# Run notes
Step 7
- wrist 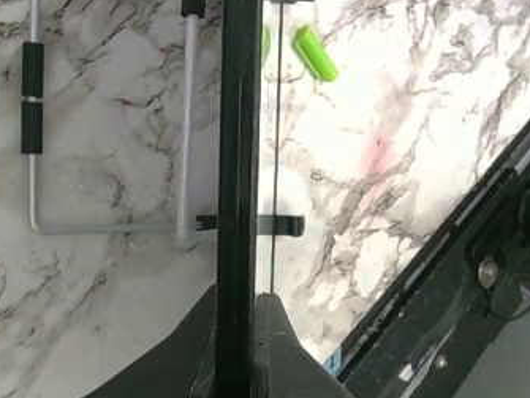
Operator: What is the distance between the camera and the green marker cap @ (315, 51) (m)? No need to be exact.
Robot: ~0.42 m
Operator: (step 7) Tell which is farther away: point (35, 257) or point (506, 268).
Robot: point (506, 268)
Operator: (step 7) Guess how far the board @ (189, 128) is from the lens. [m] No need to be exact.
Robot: ~0.37 m
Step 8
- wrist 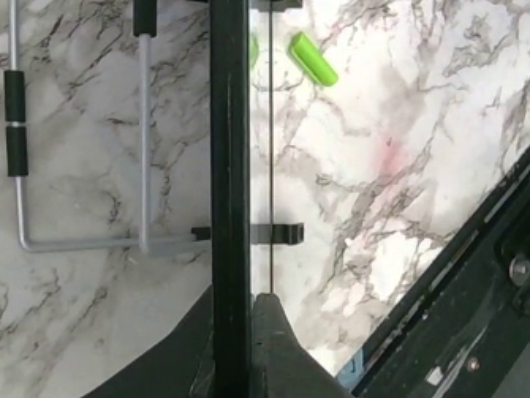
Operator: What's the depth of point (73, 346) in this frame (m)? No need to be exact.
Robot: ~0.35 m
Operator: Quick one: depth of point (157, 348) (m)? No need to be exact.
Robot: ~0.10 m
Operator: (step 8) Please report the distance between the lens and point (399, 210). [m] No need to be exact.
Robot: ~0.48 m
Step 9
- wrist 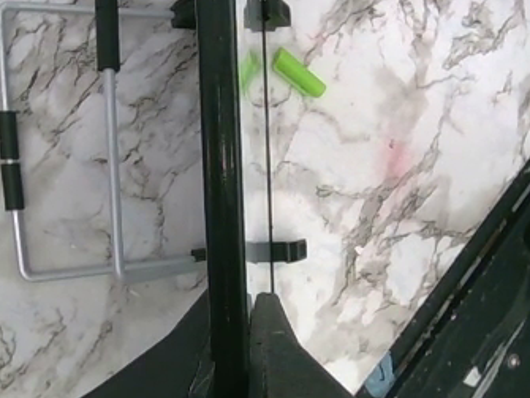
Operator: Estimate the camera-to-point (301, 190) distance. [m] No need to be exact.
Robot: ~0.43 m
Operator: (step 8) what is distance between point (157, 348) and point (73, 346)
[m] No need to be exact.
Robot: ~0.27 m
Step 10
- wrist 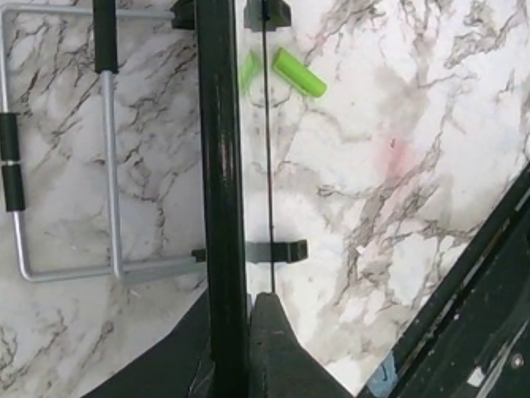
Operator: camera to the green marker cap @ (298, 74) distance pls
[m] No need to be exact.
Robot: ~0.42 m
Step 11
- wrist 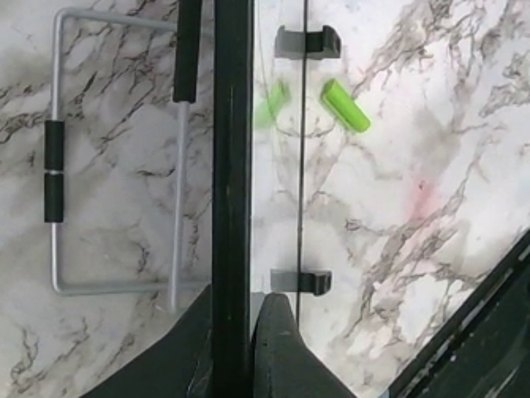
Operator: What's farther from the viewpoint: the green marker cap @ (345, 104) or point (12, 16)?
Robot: the green marker cap @ (345, 104)
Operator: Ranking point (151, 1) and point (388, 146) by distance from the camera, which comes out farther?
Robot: point (388, 146)
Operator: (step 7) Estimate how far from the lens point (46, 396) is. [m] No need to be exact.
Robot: ~0.33 m
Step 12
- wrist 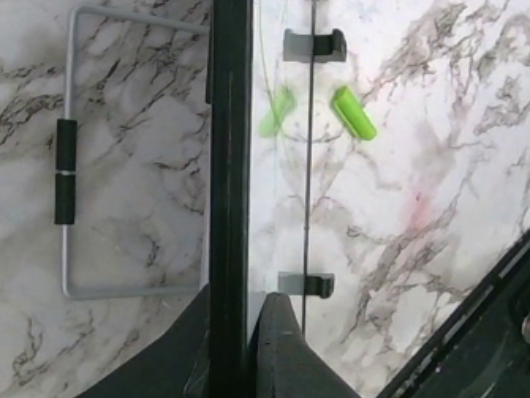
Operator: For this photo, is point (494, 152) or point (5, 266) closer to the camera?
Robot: point (5, 266)
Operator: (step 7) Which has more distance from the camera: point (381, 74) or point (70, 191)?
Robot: point (381, 74)
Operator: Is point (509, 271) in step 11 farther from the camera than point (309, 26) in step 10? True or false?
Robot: true
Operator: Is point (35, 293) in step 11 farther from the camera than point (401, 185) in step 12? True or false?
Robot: false
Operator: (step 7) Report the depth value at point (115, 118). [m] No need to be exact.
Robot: ~0.34 m
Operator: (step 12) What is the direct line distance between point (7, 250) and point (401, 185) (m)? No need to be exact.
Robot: ~0.28 m
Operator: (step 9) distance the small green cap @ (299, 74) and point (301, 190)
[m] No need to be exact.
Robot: ~0.08 m
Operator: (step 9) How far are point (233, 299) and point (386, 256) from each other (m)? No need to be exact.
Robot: ~0.38 m
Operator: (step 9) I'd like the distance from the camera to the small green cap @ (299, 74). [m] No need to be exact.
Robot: ~0.42 m
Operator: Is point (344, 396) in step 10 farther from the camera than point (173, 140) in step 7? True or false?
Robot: false
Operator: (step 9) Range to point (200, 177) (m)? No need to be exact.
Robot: ~0.39 m
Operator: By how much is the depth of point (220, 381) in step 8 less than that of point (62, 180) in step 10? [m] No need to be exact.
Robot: 0.27 m
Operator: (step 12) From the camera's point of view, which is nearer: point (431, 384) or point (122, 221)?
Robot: point (122, 221)
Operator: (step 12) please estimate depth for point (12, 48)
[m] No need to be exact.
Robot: ~0.31 m
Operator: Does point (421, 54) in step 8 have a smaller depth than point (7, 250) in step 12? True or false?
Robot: false
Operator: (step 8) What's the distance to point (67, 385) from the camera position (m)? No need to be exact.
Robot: ~0.34 m
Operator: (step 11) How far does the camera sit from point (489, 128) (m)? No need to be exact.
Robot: ~0.50 m
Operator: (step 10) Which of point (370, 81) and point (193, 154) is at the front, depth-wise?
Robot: point (193, 154)
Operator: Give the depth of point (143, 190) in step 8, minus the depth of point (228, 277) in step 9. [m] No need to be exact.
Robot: 0.27 m
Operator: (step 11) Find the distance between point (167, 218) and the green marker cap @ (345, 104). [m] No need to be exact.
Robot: ~0.14 m
